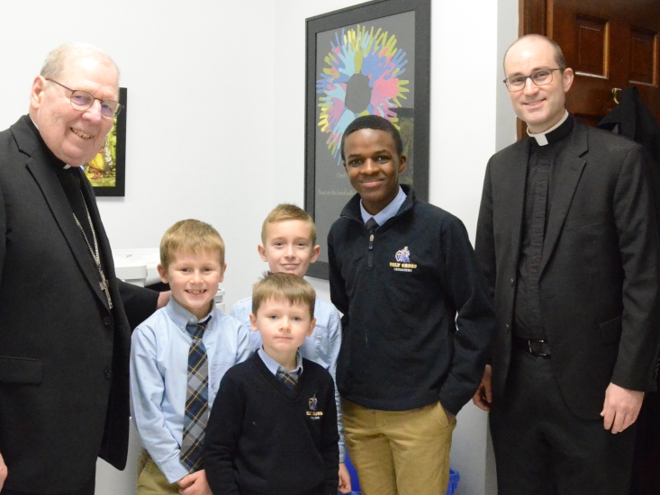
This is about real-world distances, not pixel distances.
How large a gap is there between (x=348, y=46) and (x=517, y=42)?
3.56 feet

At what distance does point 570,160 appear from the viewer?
1862 millimetres

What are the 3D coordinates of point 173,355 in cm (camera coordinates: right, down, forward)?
(-43, 29, 187)

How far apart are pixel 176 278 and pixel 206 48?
1.63m

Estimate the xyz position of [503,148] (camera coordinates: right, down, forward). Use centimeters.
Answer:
(57, -32, 219)

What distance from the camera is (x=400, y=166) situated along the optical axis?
2010mm

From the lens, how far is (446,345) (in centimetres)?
196

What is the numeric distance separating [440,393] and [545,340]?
0.32 meters

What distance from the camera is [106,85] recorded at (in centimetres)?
144

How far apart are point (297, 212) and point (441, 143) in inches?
26.6

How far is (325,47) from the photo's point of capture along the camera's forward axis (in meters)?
2.96

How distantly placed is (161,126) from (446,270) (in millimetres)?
1649

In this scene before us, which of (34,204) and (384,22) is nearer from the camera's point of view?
(34,204)

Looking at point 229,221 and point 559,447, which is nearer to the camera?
point 559,447

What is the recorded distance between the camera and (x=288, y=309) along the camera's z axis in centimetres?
179

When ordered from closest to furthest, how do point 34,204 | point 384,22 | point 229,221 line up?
1. point 34,204
2. point 384,22
3. point 229,221

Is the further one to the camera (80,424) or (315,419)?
(315,419)

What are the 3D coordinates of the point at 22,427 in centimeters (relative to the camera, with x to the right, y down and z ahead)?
(-61, 35, 135)

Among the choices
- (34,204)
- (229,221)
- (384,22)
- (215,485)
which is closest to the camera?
(34,204)

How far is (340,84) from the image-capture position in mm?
2898

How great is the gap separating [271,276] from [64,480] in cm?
71

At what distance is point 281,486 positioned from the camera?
1.76 metres

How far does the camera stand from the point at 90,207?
64.9 inches
